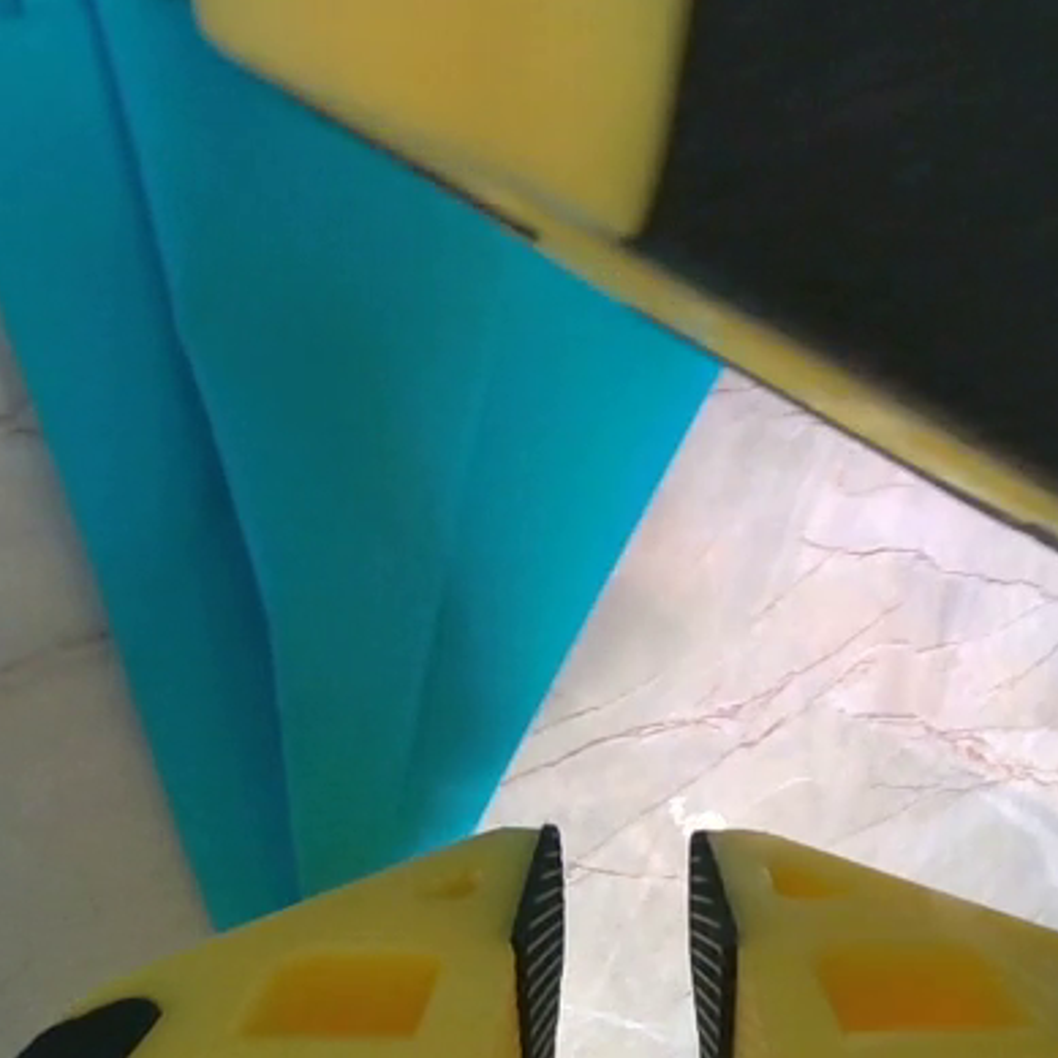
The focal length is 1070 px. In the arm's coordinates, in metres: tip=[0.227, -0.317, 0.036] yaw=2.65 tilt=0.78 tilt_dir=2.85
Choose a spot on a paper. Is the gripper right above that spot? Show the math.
Paper: at (305, 477)
Going straight down, the gripper lands at: (499, 798)
Offset right in the picture ≈ -0.016 m
Offset up in the picture ≈ 0.037 m
Picture right, in the arm's axes = (cos(yaw), sin(yaw)) = (cos(2.65), sin(2.65)) = (-0.882, 0.472)
Picture up, in the arm's axes = (-sin(yaw), cos(yaw)) = (-0.472, -0.882)
Move = offset right × picture right + offset up × picture up = -0.016 × (-0.882, 0.472) + 0.037 × (-0.472, -0.882) = (-0.003, -0.040) m
Target = tip + move = (0.227, -0.317) + (-0.003, -0.040) = (0.224, -0.357) m
Distance to move = √((-0.003)² + (-0.040)²) = 0.040 m
Lined up (within 0.02 m)? 0.040 ≥ 0.02, so no
